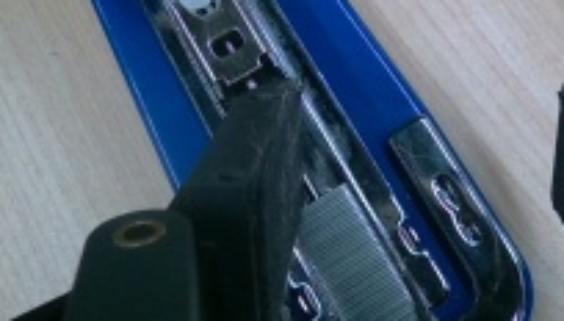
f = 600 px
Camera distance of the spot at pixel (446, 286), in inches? Roughly 4.4 inches
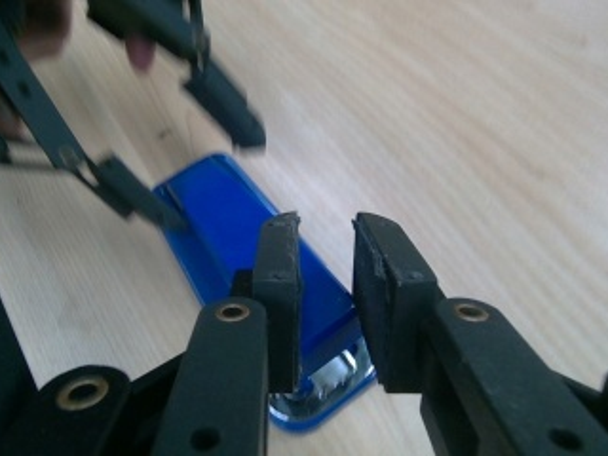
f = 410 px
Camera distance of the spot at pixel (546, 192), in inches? Roughly 8.4 inches
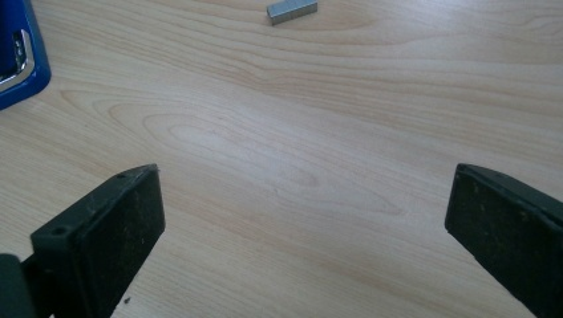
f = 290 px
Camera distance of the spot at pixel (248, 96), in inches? Roughly 7.7 inches
